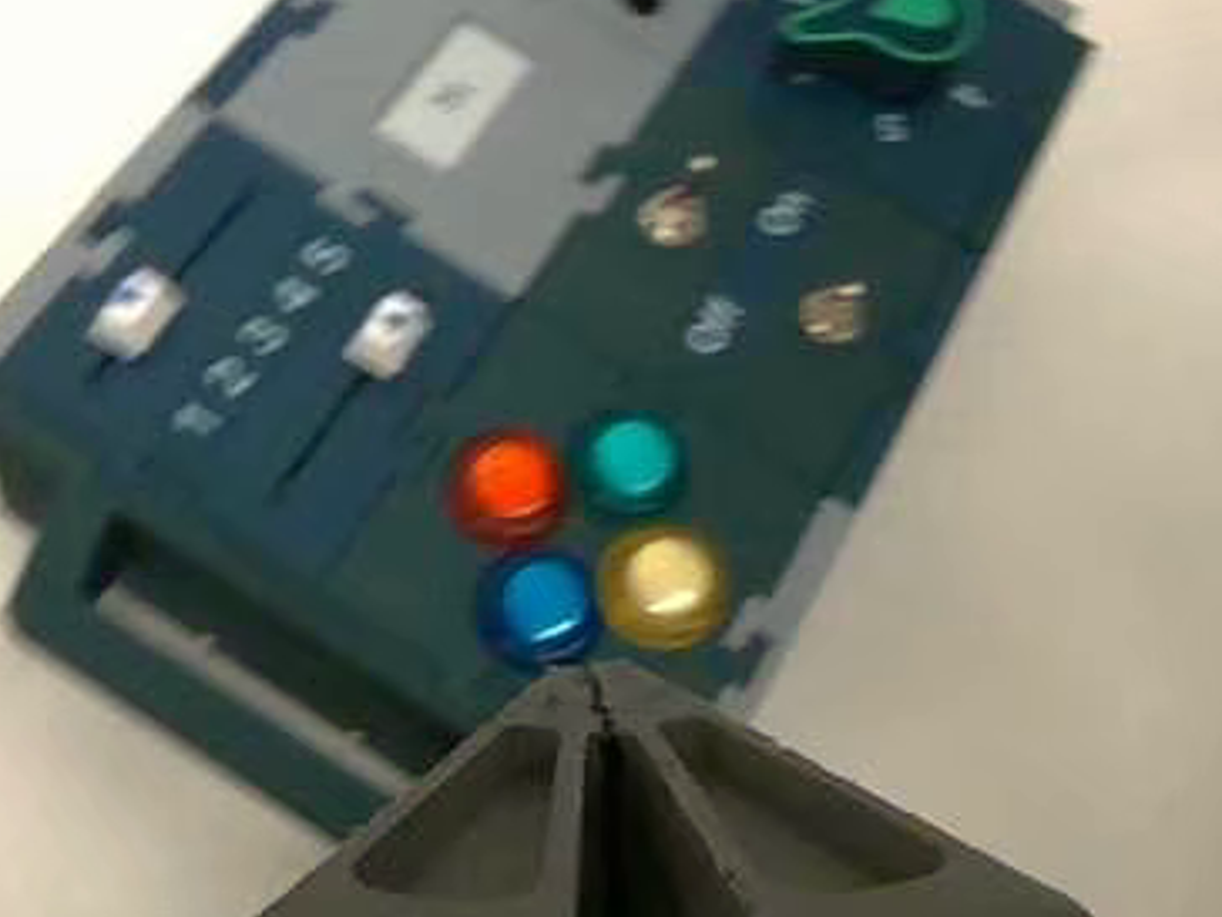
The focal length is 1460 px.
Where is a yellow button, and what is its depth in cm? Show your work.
Pixel: (656, 582)
Edge pixels: (605, 608), (720, 570)
Apparent size = sqrt((720 - 605)^2 + (608 - 570)^2) = 121 px
Real size ≈ 3.1 cm
Distance from the camera = focal length * real size / apparent size = 1460 * 3.1 / 121 = 37.4 cm
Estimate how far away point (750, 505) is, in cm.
39.1
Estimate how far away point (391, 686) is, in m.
0.357
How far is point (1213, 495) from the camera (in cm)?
52.4
